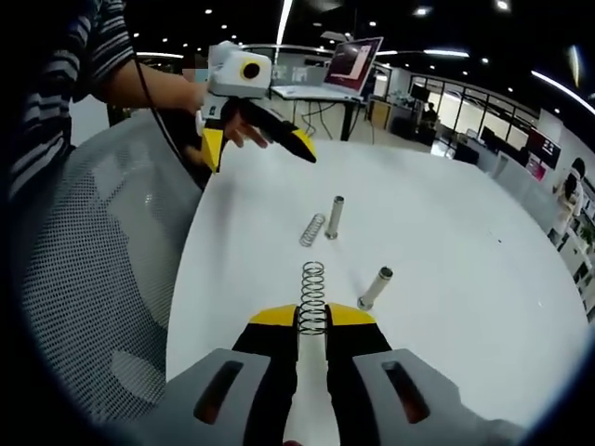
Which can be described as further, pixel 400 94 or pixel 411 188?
pixel 400 94

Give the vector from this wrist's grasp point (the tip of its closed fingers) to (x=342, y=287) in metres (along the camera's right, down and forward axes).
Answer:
(0.035, 0.009, 0.072)

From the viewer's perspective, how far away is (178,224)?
0.784 feet

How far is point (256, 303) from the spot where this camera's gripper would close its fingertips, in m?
0.07

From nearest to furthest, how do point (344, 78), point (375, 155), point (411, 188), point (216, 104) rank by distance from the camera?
1. point (216, 104)
2. point (411, 188)
3. point (375, 155)
4. point (344, 78)

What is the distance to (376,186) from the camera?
383 mm

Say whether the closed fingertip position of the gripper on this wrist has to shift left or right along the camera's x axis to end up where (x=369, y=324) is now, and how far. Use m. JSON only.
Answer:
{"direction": "right", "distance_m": 0.025}

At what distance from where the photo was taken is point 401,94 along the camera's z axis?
4.02 metres

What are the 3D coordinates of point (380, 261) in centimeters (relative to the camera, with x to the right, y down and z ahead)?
(9.3, 5.1, 22.9)

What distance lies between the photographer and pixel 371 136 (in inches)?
148.08

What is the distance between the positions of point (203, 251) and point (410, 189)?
0.42m

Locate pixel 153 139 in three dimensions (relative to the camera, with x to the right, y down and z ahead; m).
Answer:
(-0.223, -0.118, 0.208)

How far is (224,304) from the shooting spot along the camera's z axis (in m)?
0.17

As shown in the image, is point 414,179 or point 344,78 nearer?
point 414,179

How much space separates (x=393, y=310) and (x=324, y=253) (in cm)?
10.5

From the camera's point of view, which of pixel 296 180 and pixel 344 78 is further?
pixel 344 78

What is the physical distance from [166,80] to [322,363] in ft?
1.38

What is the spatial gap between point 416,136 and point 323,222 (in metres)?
5.22

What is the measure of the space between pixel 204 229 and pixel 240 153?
27.8 cm

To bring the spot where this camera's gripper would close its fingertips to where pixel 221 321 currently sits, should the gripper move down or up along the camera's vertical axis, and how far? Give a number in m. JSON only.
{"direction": "down", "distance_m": 0.032}

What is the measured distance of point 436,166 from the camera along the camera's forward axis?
0.58m

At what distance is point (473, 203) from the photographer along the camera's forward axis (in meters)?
0.41

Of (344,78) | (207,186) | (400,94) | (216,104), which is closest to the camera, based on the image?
(216,104)

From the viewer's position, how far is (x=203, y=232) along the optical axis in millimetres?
239

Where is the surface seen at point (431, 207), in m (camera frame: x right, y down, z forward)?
(0.260, -0.026, 0.347)

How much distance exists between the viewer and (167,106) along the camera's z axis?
220 mm

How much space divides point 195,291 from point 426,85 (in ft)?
22.15
